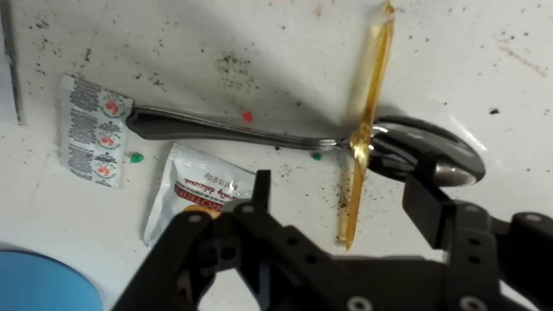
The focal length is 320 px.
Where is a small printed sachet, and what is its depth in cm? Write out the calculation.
Pixel: (95, 131)
Edge pixels: (59, 126), (125, 136)
Apparent size = √((125 − 59)² + (136 − 126)²) = 67 px
True size ≈ 3.9 cm
Depth = focal length × true size / apparent size = 320 × 3.9 / 67 = 18.6 cm
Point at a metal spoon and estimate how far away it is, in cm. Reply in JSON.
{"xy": [432, 142], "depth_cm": 15.7}
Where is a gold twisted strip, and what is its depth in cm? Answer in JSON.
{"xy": [361, 149], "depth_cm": 17.4}
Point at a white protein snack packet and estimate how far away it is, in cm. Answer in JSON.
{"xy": [203, 181], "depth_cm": 20.2}
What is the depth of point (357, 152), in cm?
17.7
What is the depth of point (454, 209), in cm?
12.3
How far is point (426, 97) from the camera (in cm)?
16.2
